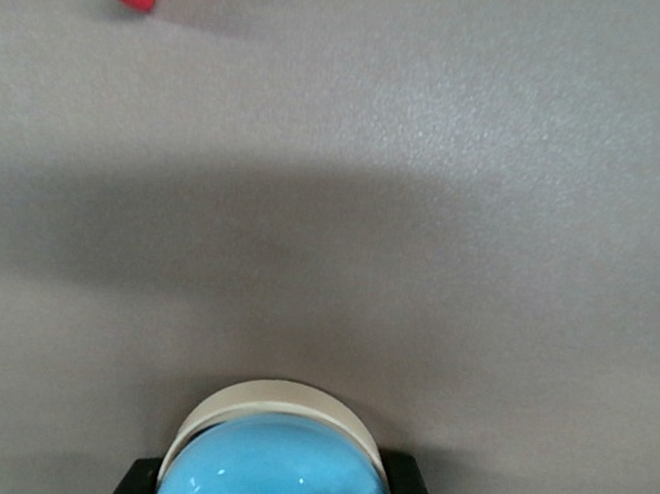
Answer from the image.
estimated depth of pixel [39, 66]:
139 mm
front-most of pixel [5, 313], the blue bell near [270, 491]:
the blue bell near [270, 491]
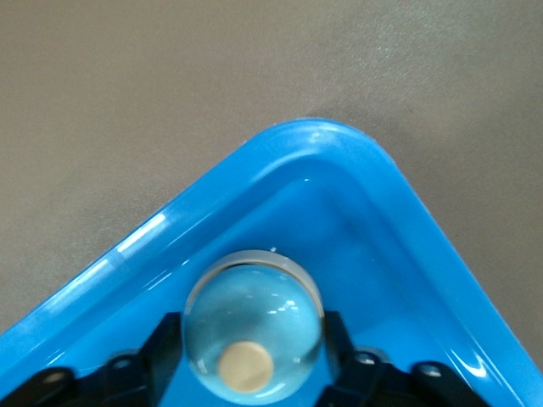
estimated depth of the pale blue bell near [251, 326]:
123 mm
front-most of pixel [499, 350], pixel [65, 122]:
pixel [499, 350]
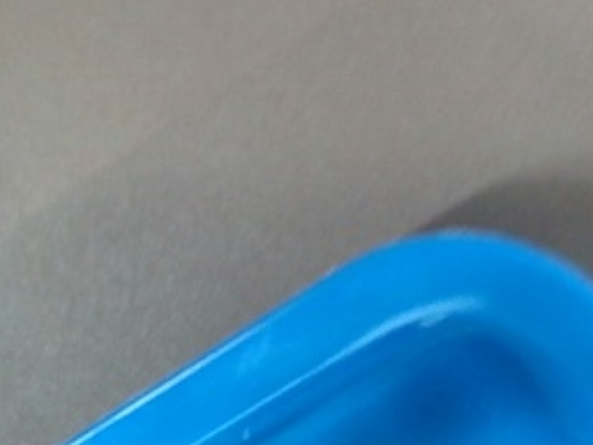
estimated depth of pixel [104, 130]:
199 mm
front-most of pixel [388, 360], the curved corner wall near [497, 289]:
the curved corner wall near [497, 289]
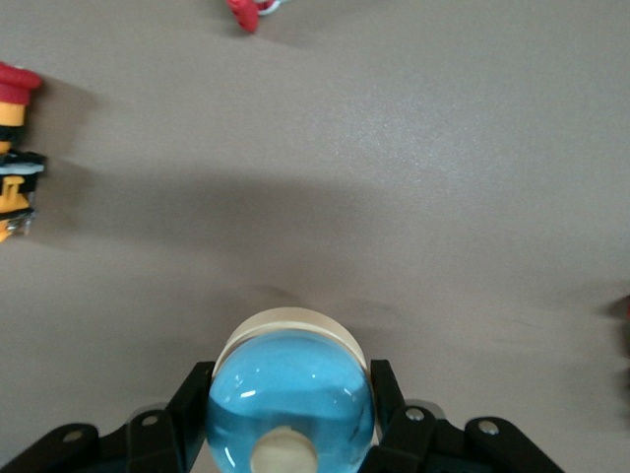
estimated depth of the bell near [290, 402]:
116 mm
